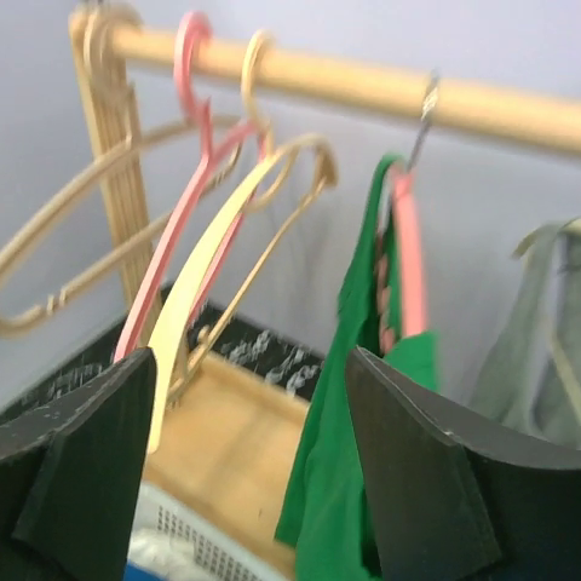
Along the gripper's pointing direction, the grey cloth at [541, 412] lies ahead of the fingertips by 0.093 metres.
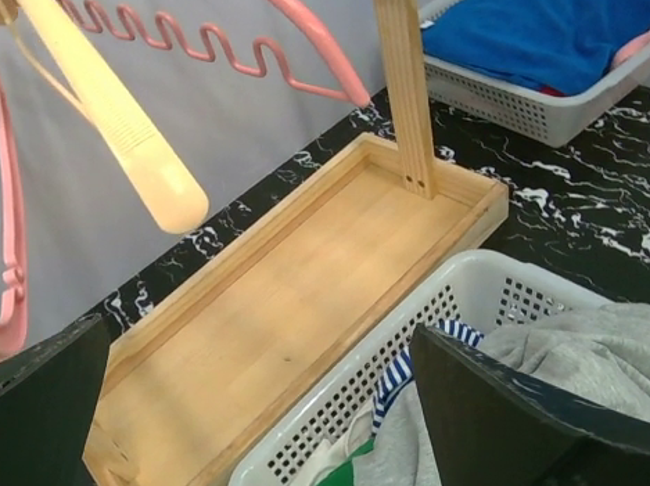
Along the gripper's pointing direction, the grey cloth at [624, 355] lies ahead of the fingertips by 0.083 metres.
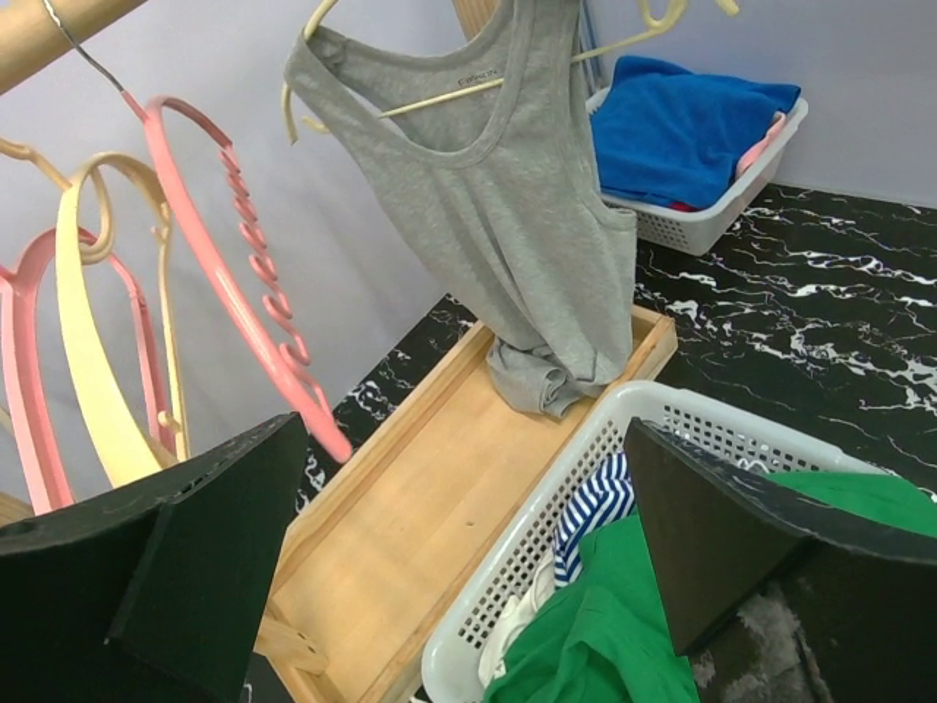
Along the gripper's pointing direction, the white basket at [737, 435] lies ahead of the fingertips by 0.195 metres.
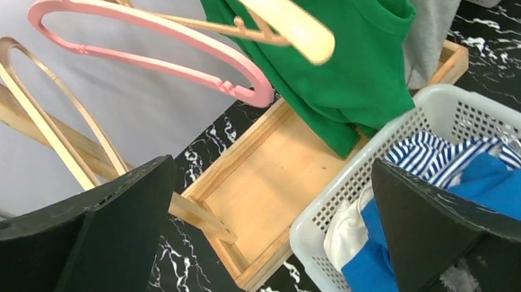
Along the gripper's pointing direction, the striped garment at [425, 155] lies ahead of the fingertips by 0.192 metres.
